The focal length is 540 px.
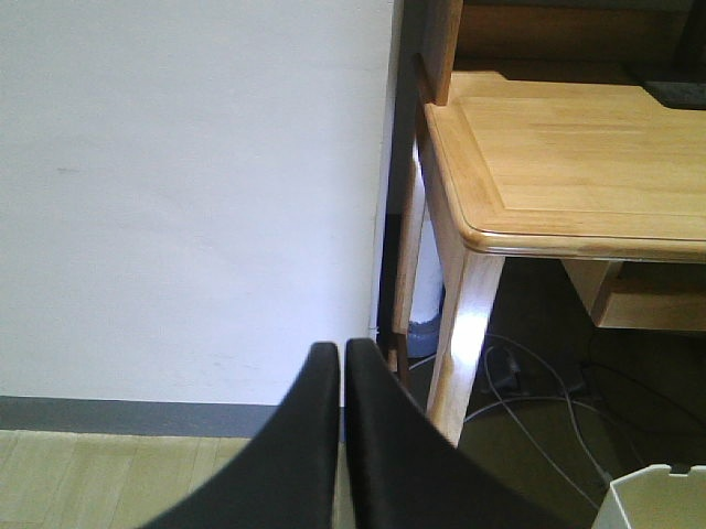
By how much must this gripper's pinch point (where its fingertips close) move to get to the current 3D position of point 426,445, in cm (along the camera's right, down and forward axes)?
(1.2, -0.1, -4.3)

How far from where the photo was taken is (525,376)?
1.345m

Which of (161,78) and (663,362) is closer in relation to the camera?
(161,78)

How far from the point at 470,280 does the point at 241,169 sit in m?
0.395

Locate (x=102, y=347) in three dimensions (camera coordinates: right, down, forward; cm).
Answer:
(-43.9, 19.6, 101.3)

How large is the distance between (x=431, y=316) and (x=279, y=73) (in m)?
0.769

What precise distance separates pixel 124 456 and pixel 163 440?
0.078m

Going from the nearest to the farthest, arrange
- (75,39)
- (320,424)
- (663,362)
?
(320,424) → (75,39) → (663,362)

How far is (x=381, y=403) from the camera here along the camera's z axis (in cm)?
8.9

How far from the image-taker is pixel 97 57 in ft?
2.299

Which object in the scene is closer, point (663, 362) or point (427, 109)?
point (427, 109)

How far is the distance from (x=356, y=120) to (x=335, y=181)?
0.323ft

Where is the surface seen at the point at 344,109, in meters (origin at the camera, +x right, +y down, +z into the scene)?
(0.005, -0.176, 0.732)

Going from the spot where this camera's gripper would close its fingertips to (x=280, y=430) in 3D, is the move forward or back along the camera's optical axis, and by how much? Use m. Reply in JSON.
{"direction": "back", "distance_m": 0.039}

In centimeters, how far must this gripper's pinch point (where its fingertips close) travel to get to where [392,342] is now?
118.2

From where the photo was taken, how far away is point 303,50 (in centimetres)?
68.9

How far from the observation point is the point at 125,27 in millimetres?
678

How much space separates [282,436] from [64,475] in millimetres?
1187

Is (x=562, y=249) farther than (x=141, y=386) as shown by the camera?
No

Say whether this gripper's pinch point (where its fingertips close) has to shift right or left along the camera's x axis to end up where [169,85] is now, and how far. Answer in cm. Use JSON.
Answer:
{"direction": "left", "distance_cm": 22.5}

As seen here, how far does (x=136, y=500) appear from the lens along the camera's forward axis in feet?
3.359

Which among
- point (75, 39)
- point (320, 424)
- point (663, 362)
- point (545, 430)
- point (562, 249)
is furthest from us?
point (663, 362)

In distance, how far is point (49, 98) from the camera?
0.735 metres

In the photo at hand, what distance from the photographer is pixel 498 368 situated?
52.97 inches

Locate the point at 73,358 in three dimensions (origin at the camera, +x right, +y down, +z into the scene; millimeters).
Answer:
(-501, 220, 1033)

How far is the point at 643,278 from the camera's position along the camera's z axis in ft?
1.767

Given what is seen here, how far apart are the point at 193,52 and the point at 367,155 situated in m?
0.265
